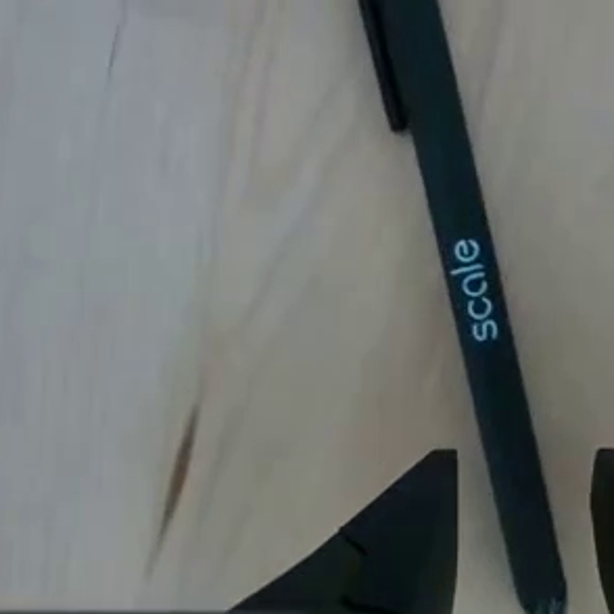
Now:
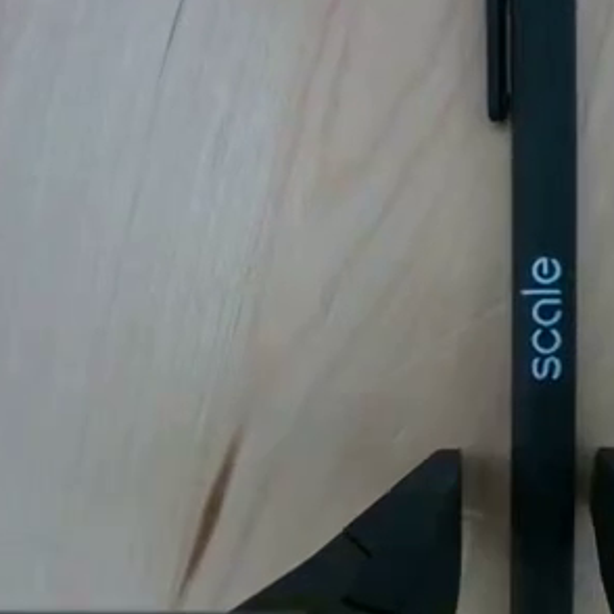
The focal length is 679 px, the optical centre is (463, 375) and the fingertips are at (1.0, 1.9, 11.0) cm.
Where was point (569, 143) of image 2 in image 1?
[457, 146]
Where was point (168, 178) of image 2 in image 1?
[123, 189]
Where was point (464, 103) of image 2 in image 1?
[369, 114]
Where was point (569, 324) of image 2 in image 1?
[496, 293]
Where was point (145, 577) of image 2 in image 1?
[124, 544]
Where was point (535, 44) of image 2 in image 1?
[423, 68]
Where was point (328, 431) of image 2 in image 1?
[277, 397]
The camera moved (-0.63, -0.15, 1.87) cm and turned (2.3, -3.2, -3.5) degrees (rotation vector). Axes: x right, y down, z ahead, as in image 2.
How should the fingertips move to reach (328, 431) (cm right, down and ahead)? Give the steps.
Match in image 1: (277, 397)
Lens distortion: small, but the parallax is too slight for a reliable depth
Depth by eye ≈ 10.1 cm
Right of the camera = (x − centre x) × depth ÷ focal length = (328 − 463) × 10.1 ÷ 679 = -2.0 cm
Down from the camera = (y − centre y) × depth ÷ focal length = (431 − 375) × 10.1 ÷ 679 = 0.8 cm
Offset = (right, down, depth) − fingertips = (-2.0, 0.8, 10.1) − (1.0, 1.9, 11.0) = (-3.0, -1.1, -0.9) cm
If I closed now, would that point be between the fingertips? maybe
